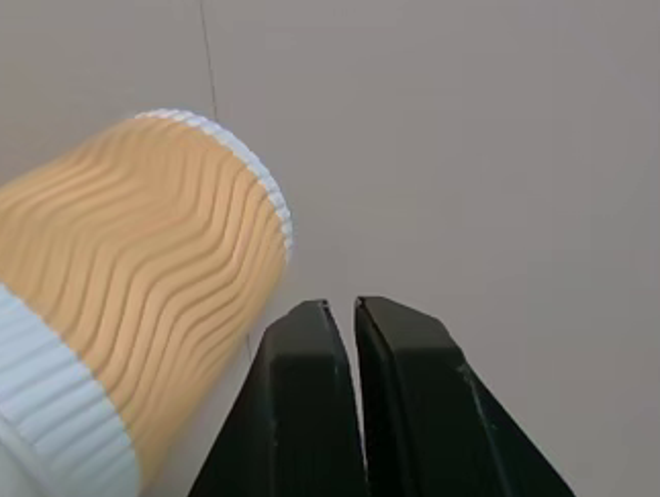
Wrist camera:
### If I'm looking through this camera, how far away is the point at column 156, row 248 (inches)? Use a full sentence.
In camera coordinates, the point at column 156, row 248 has a depth of 5.7 inches.

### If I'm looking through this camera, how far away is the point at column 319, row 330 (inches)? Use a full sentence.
In camera coordinates, the point at column 319, row 330 has a depth of 3.4 inches.

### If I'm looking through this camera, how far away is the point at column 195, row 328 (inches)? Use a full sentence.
In camera coordinates, the point at column 195, row 328 has a depth of 5.9 inches.

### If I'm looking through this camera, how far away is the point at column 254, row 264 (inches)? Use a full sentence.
In camera coordinates, the point at column 254, row 264 has a depth of 6.8 inches.

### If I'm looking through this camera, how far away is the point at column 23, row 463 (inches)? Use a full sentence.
In camera coordinates, the point at column 23, row 463 has a depth of 4.3 inches.

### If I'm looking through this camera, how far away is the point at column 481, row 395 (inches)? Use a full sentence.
In camera coordinates, the point at column 481, row 395 has a depth of 3.0 inches.

